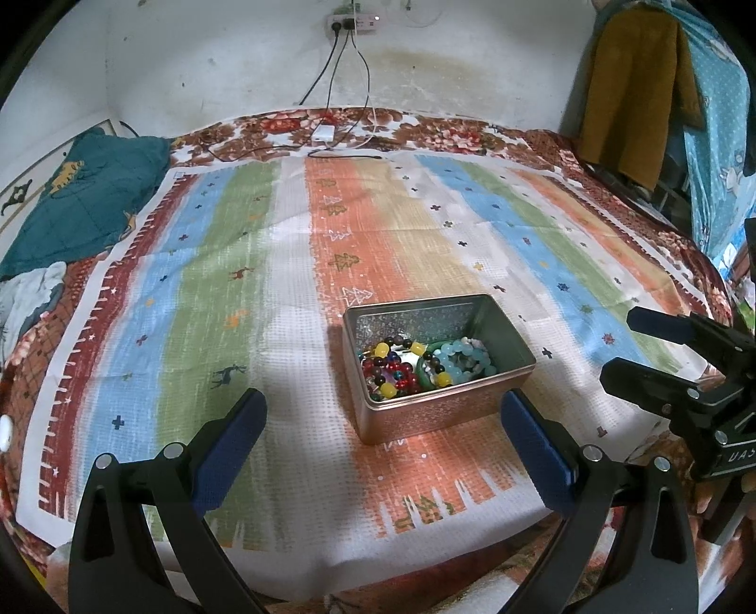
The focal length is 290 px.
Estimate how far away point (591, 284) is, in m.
0.417
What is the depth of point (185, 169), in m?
0.599
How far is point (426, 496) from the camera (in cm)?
18.2
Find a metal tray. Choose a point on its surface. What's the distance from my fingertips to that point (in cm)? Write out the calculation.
Where the fingertips would meet: pixel (382, 387), depth ≈ 13.1 cm
Metal tray: pixel (429, 320), depth ≈ 27.0 cm
Forward = object depth - fingertip depth = 27.0 - 13.1 = 13.9 cm
Right of the fingertips ≈ 4.3 cm
Down from the fingertips ≈ -2.7 cm
Total distance = sqrt(forward^2 + right^2 + down^2) = sqrt(13.9^2 + 4.3^2 + (-2.7)^2) = 14.8 cm
